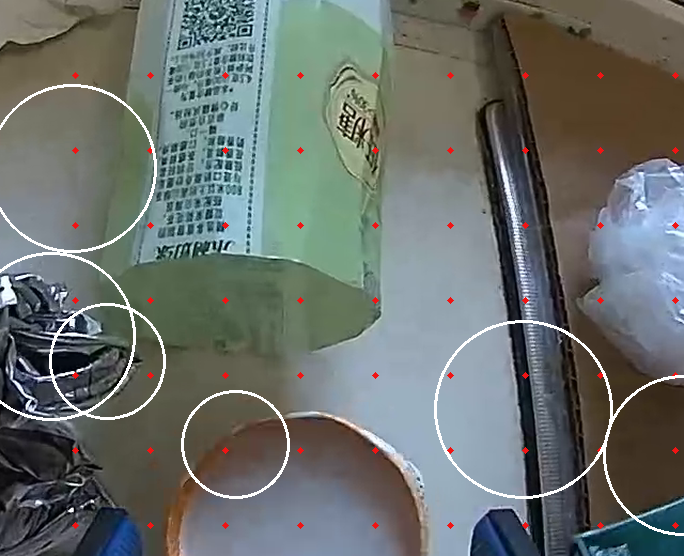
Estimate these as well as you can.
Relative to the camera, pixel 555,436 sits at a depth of 0.164 m.
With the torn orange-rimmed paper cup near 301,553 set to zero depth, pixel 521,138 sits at 0.094 m.
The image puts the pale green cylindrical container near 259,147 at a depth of 0.116 m.
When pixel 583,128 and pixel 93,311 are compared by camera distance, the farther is pixel 583,128.
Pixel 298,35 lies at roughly 0.126 m from the camera.
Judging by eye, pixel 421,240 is 0.187 m from the camera.
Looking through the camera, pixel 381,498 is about 0.119 m away.
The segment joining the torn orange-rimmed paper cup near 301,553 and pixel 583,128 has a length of 0.171 m.
